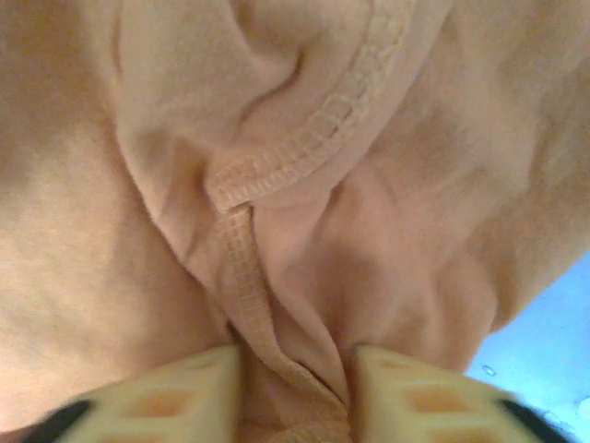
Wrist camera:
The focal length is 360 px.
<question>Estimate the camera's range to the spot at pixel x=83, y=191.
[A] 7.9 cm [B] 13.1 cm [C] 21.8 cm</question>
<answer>A</answer>
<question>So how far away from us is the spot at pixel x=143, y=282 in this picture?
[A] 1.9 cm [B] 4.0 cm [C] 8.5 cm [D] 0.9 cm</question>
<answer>C</answer>
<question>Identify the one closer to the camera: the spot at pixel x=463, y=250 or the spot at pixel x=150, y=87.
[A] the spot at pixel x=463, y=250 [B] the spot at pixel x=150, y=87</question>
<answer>B</answer>
